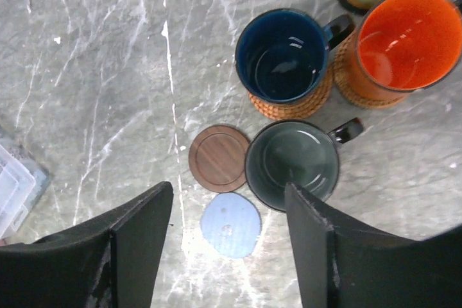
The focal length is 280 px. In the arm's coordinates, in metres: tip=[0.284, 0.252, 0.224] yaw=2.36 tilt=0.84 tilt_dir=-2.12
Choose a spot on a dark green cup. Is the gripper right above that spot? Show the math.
Dark green cup: at (291, 156)
Where the gripper would land: (275, 158)
Gap right in the picture ≈ 0.018 m
Gap up in the picture ≈ 0.002 m
Picture right, in the arm's axes = (cos(yaw), sin(yaw)) = (cos(2.36), sin(2.36)) = (-0.710, 0.704)
Picture up, in the arm's axes = (-sin(yaw), cos(yaw)) = (-0.704, -0.710)
Move = gap right · picture right + gap up · picture up = 0.018 · (-0.710, 0.704) + 0.002 · (-0.704, -0.710) = (-0.014, 0.011) m
Target = tip + move = (0.284, 0.252) + (-0.014, 0.011) = (0.270, 0.263) m
Length of the move = √((-0.014)² + 0.011²) = 0.018 m
Lined up (within 0.02 m)? 0.018 < 0.02, so yes
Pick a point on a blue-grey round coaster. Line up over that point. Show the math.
Blue-grey round coaster: at (231, 218)
Where the gripper would land: (275, 158)
Gap right in the picture ≈ -0.063 m
Gap up in the picture ≈ -0.084 m
Picture right, in the arm's axes = (cos(yaw), sin(yaw)) = (cos(2.36), sin(2.36)) = (-0.710, 0.704)
Picture up, in the arm's axes = (-sin(yaw), cos(yaw)) = (-0.704, -0.710)
Move = gap right · picture right + gap up · picture up = -0.063 · (-0.710, 0.704) + (-0.084) · (-0.704, -0.710) = (0.104, 0.015) m
Target = tip + move = (0.284, 0.252) + (0.104, 0.015) = (0.388, 0.267) m
Length of the move = √(0.104² + 0.015²) = 0.105 m
Lined up already (within 0.02 m)? 0.105 ≥ 0.02, so no
